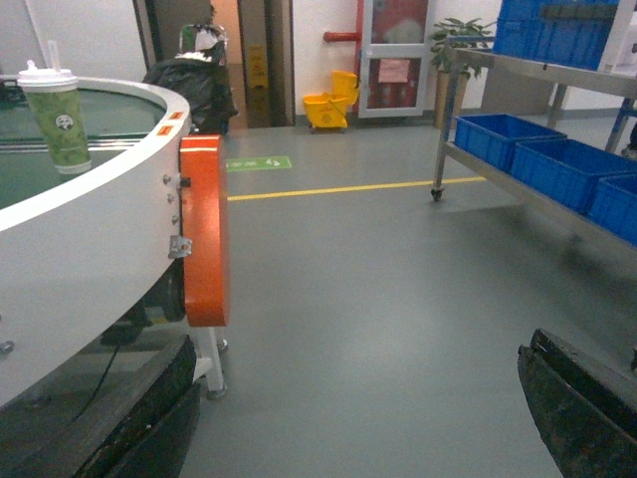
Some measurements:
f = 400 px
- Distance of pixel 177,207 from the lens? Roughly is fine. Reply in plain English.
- I'd estimate 34 inches.
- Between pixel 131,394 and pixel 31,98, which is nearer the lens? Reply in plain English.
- Pretty sure it's pixel 131,394.
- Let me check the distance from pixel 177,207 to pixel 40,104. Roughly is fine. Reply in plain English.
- Straight line: 12 inches.
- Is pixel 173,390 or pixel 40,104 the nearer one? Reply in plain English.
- Pixel 173,390 sits closer.
